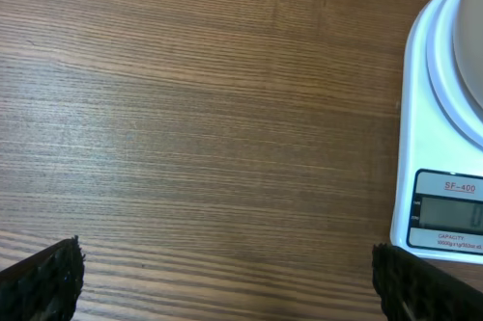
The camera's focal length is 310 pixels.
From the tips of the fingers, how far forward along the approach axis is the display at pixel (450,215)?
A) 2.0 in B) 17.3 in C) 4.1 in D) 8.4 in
C)
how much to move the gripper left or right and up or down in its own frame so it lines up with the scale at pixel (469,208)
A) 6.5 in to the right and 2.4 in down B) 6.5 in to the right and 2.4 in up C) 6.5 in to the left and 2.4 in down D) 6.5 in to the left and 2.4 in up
A)
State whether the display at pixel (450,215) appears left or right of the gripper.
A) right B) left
A)
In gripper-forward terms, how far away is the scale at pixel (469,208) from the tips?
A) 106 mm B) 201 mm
A)
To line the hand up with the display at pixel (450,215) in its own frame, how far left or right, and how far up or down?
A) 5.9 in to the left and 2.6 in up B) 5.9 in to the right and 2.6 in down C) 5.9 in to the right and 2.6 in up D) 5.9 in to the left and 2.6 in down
B)
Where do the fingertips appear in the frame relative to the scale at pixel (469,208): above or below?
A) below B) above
A)
